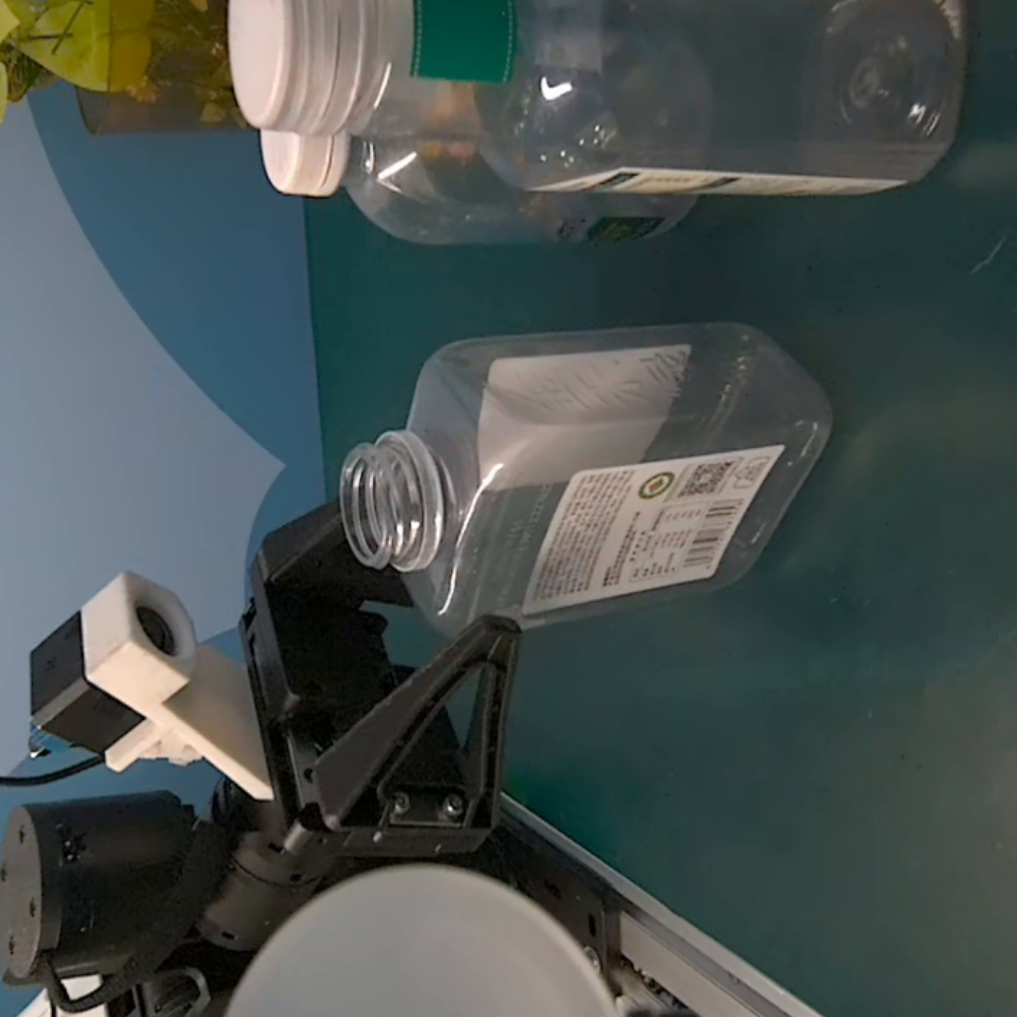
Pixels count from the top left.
Query: Give an estimate of the overall length of the slim labelled bottle near column 588, row 480. (Unit: metres) Tell me briefly.
Result: Around 0.17 metres long.
Query: How wide does the slim labelled bottle near column 588, row 480 measure in metres? Tell me briefly.
Result: 0.09 metres or so.
Query: How far back from the lens is the slim labelled bottle near column 588, row 480 in metres? Tell me briefly.
Result: 0.30 metres from the camera.
